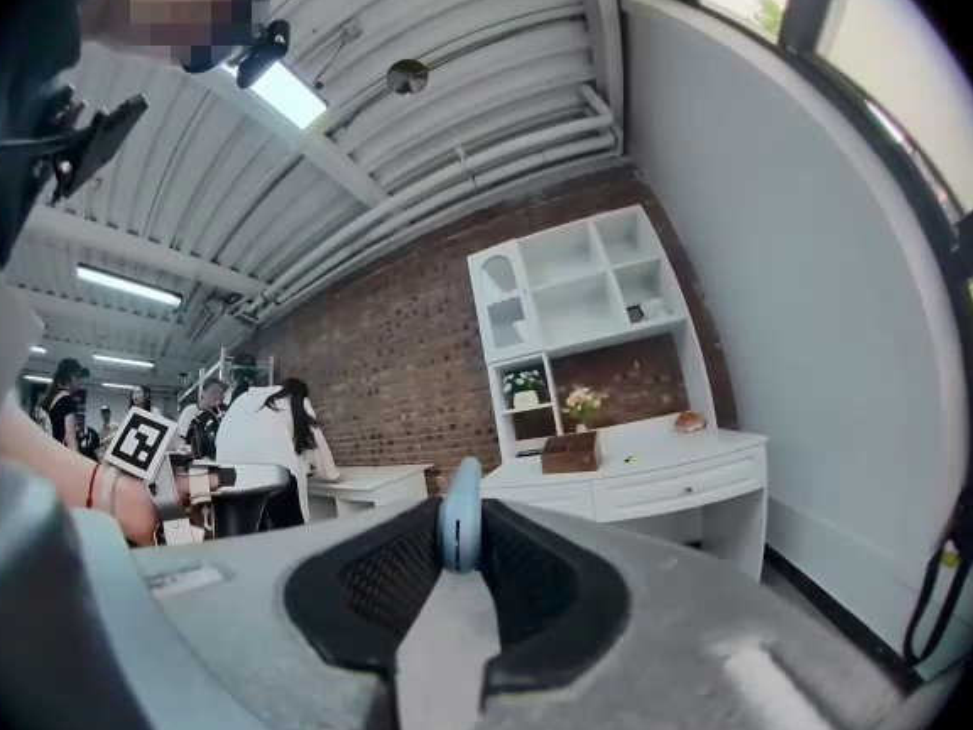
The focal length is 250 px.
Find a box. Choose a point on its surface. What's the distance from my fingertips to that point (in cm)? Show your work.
Where the fingertips would meet: at (448, 489), depth ≈ 10.7 cm
Box: at (568, 452), depth ≈ 82.1 cm
Ahead = object depth - fingertip depth = 82.1 - 10.7 = 71.4 cm
Right of the fingertips ≈ 36.8 cm
Down from the fingertips ≈ 23.2 cm
Distance = sqrt(ahead^2 + right^2 + down^2) = sqrt(71.4^2 + 36.8^2 + 23.2^2) = 83.6 cm
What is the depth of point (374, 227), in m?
1.85
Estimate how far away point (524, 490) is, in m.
0.80
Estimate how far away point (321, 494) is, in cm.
128.4
